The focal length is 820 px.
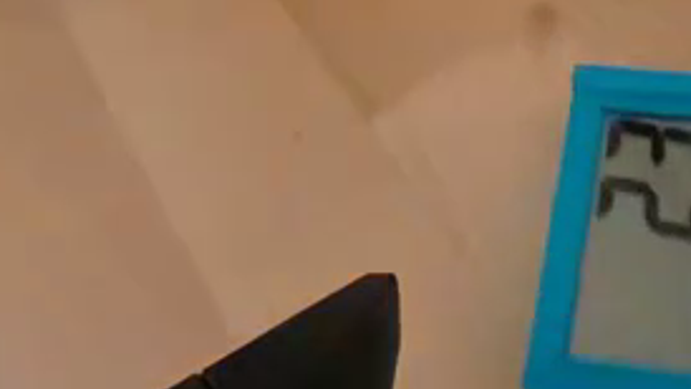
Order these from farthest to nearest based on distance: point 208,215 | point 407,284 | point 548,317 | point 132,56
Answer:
point 132,56, point 208,215, point 407,284, point 548,317

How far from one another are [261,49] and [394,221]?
0.06 meters

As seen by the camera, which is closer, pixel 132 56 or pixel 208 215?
pixel 208 215

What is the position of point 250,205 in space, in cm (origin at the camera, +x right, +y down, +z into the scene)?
(-1.9, 0.2, 18.0)

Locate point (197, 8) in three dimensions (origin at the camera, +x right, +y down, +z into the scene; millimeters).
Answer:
(-34, -44, 205)

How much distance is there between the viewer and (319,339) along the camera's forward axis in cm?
8.6

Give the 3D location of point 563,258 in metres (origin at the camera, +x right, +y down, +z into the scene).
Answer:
(0.038, 0.011, 0.138)

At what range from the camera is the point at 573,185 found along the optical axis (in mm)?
142

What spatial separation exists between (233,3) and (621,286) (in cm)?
11.6

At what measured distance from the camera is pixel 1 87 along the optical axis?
21.6 centimetres

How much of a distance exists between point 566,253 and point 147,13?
0.404 ft

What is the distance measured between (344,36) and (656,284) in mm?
92

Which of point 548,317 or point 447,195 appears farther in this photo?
point 447,195

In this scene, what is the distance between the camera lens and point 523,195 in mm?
160

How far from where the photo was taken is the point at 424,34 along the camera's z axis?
0.18m

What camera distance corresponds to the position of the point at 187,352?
0.569ft

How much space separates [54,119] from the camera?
0.21 m

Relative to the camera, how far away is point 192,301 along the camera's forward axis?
177mm

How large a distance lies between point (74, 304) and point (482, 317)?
0.287 ft

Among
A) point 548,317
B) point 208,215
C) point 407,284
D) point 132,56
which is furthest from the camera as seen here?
point 132,56

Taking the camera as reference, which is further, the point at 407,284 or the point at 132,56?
the point at 132,56

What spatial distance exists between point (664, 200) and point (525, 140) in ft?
0.12

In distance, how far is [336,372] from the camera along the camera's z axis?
8.4 centimetres
